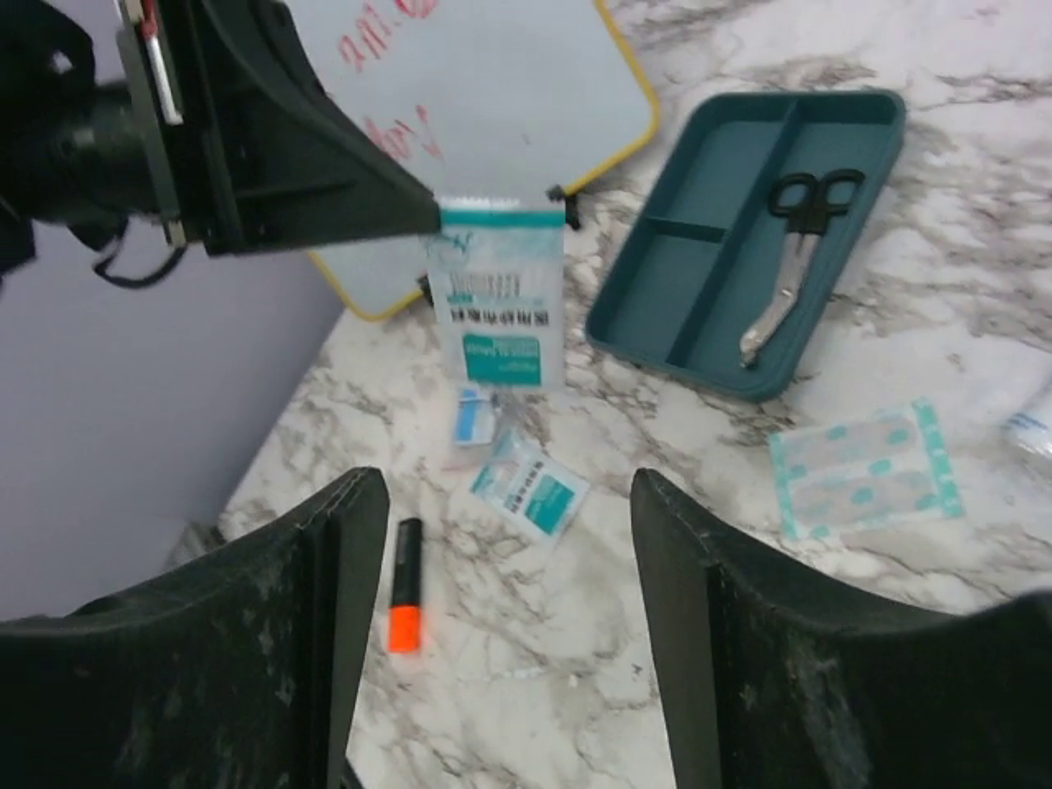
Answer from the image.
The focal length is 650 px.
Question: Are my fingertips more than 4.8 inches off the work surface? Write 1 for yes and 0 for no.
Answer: 1.

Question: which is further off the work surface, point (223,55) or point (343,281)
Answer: Point (223,55).

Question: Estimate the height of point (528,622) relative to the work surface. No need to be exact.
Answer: About 0 inches.

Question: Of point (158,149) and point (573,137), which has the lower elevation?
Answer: Point (573,137).

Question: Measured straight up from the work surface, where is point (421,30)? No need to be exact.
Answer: About 6 inches.

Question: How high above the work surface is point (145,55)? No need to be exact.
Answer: About 13 inches.

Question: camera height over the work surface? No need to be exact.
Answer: About 15 inches.

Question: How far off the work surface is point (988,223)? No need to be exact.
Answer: About 0 inches.

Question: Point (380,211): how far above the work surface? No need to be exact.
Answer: About 10 inches.

